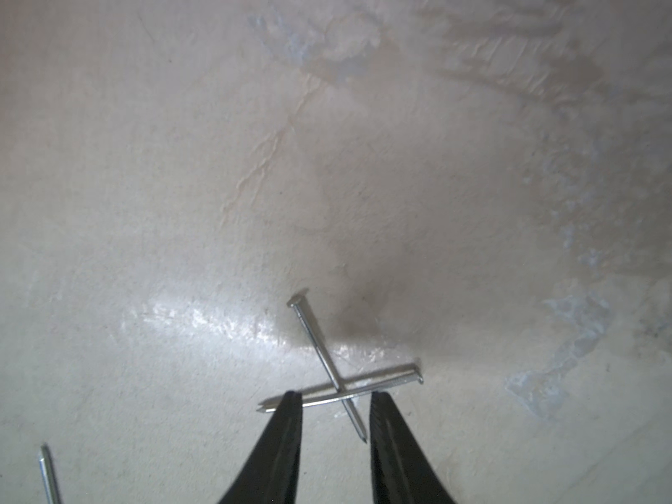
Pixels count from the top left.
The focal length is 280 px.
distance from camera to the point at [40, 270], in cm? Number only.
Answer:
11.7
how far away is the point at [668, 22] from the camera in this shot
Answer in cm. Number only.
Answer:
10.2
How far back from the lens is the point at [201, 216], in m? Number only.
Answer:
0.113
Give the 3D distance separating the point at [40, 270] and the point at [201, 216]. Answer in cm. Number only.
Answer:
7.2
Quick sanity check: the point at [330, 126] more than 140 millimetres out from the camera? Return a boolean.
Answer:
false
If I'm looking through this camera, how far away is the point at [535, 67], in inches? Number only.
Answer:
4.1
